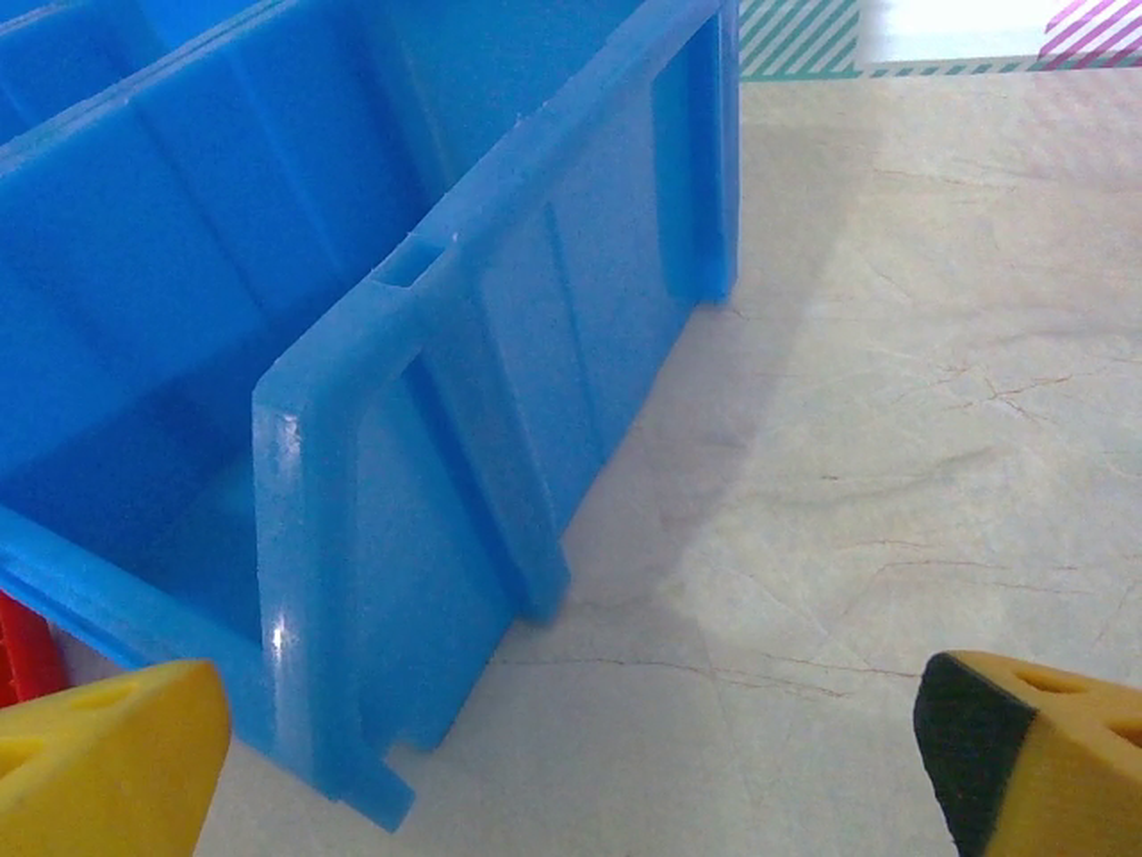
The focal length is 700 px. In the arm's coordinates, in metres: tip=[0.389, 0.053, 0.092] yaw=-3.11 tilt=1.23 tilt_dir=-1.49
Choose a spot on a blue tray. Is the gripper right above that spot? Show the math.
Blue tray: pixel (425, 231)
Spot straight below the gripper: (633, 850)
Error right in the image ≈ -0.018 m
Error up in the image ≈ 0.064 m
Image right, in the arm's axes = (cos(yaw), sin(yaw)) = (cos(-3.11), sin(-3.11)) = (-1.000, -0.032)
Image up, in the arm's axes = (-sin(yaw), cos(yaw)) = (0.032, -1.000)
Move = error right * image right + error up * image up = -0.018 * (-1.000, -0.032) + 0.064 * (0.032, -1.000) = (0.020, -0.063) m
New position = tip + move = (0.389, 0.053) + (0.020, -0.063) = (0.409, -0.010) m
Distance to move = sqrt(0.020^2 + (-0.063)^2) = 0.066 m
Lined up (within 0.02 m)? 0.066 >= 0.02, so no
